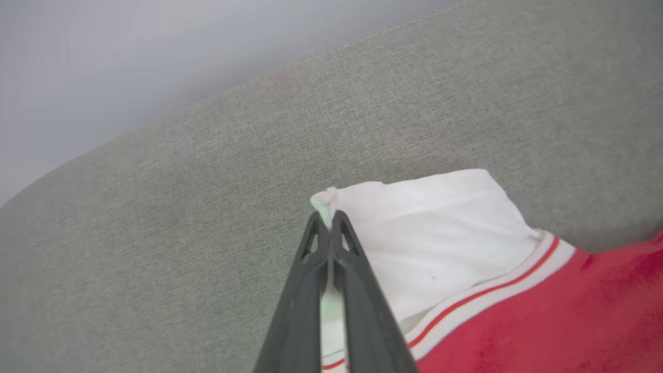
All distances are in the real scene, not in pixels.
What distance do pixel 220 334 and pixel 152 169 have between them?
0.441 feet

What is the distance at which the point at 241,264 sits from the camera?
17.9 cm

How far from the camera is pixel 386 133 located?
19.4 centimetres

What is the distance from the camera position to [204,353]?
0.170 meters

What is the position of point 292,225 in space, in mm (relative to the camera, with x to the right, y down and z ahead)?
(-26, 34, 183)

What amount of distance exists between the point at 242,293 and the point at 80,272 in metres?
0.132

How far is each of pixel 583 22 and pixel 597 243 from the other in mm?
193

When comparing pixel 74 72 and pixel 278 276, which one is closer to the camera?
pixel 278 276

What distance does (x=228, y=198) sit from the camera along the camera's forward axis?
190 mm

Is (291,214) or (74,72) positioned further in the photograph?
(74,72)

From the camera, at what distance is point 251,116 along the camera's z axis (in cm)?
20.6

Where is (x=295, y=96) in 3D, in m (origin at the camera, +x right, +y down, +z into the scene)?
(-0.027, -0.066, 0.207)

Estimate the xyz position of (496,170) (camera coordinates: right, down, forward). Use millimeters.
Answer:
(122, -5, 183)

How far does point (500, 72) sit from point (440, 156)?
0.091 m

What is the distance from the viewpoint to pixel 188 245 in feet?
0.607

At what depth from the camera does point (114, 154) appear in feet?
0.675

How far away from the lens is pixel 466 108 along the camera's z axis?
196 mm

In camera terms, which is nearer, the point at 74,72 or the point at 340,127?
the point at 340,127

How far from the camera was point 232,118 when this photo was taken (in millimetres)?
206

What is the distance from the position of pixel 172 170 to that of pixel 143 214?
0.040 meters

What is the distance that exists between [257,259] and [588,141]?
0.859 feet
